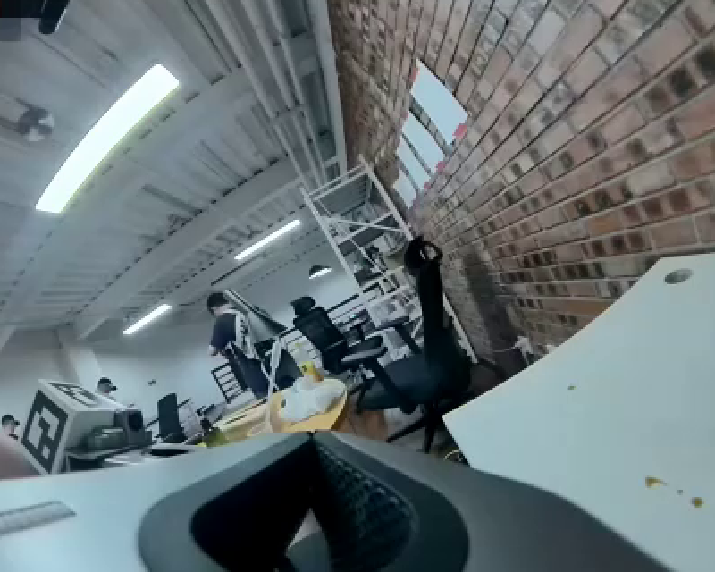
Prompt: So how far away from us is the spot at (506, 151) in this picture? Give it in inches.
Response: That's 31.6 inches.

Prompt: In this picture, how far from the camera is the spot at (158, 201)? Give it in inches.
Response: I'd say 93.9 inches.

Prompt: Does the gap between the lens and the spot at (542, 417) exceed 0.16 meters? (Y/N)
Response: Y

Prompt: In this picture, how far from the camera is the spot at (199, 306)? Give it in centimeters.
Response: Somewhere near 409.9 centimeters.

